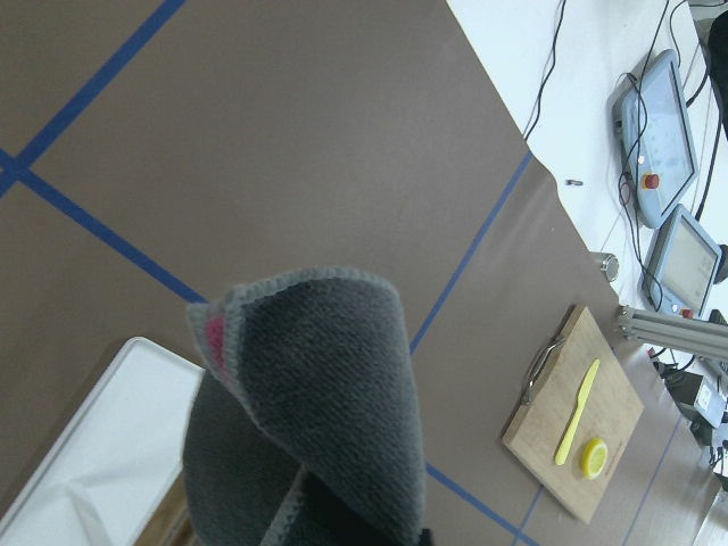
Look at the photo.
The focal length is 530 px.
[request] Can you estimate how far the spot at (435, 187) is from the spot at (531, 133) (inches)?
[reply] Close to 13.6 in.
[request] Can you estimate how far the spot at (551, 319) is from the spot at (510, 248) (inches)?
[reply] Close to 5.9 in.
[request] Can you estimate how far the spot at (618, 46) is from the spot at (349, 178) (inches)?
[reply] Close to 28.7 in.
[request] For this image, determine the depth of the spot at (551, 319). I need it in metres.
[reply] Looks like 0.768 m.
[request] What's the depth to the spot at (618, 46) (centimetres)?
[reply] That's 96.4 cm.
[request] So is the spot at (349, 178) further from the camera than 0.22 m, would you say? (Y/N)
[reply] Y
